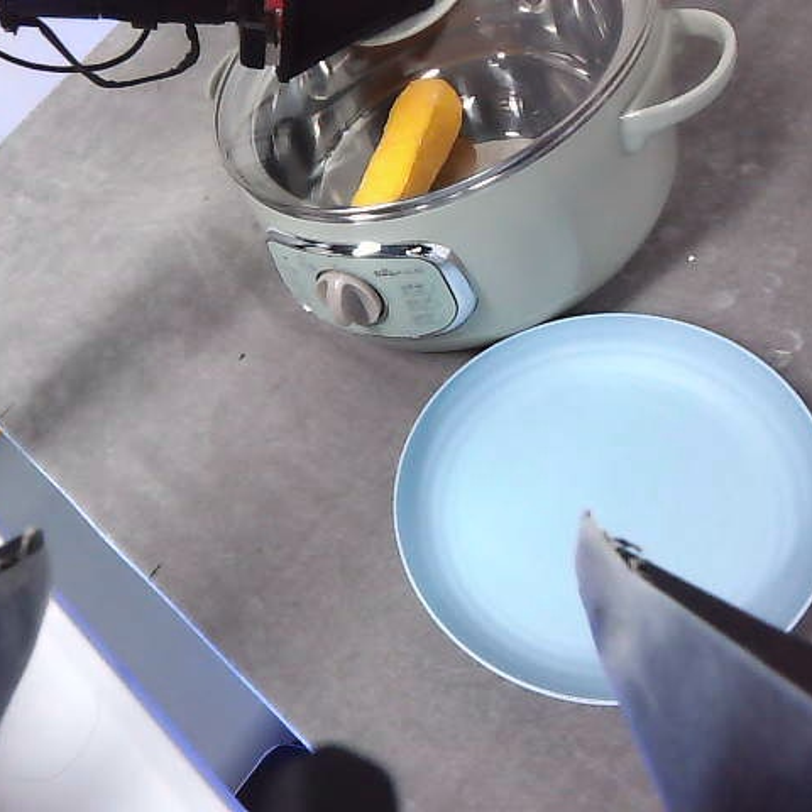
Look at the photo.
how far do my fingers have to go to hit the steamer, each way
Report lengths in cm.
right: 9.2 cm, up: 2.2 cm, forward: 25.7 cm
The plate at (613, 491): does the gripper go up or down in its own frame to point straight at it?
down
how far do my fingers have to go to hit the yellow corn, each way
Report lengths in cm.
right: 5.3 cm, up: 5.1 cm, forward: 37.1 cm
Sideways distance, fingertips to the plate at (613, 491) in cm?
right: 14.8 cm
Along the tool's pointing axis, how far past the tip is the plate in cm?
22.8 cm
